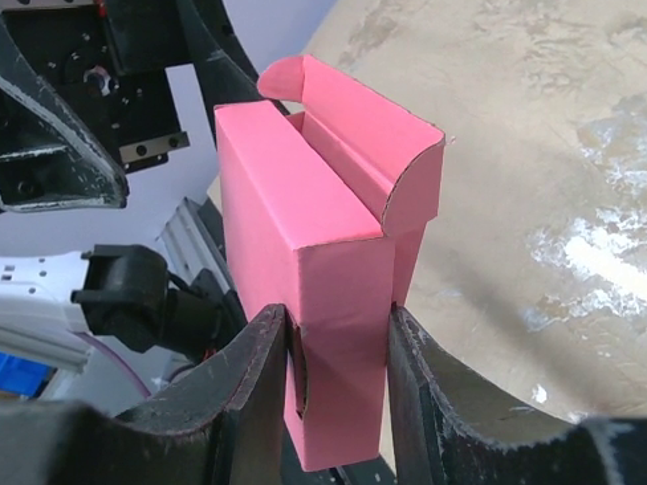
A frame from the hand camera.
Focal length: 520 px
How distant is the spot at 598,339 from the paper box @ 306,282?
1) 0.237 meters 2) 0.141 meters
-> 1
Between the spot at 422,479 and the paper box @ 306,282, how much farther out is the latter?
1) 0.046 meters 2) 0.028 meters 3) 0.010 meters 4) 0.017 meters
-> 1
Say whether the spot at 524,13 sits closer to the lens than the spot at 411,80 does.
1) Yes 2) No
-> 1
How far from the camera would you say the spot at 275,460 is?
1) 0.105 meters 2) 0.148 meters 3) 0.074 meters
-> 1
In this image, which is closer: the spot at 593,11 or the spot at 598,339?
1) the spot at 598,339 2) the spot at 593,11
-> 1
